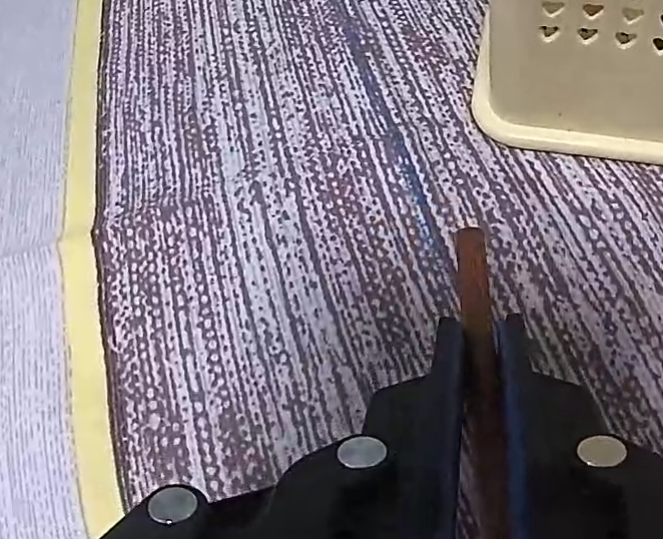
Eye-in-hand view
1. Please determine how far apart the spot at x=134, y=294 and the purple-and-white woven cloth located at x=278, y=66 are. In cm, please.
Around 8.1 centimetres
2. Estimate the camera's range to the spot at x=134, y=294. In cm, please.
Around 14.9 centimetres
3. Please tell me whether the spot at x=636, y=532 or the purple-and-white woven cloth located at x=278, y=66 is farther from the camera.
The purple-and-white woven cloth located at x=278, y=66
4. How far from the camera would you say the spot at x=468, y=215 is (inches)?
Around 5.7 inches
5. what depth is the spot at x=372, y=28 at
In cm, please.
Around 18.2 centimetres
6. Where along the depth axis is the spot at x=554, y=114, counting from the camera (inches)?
Around 5.6 inches
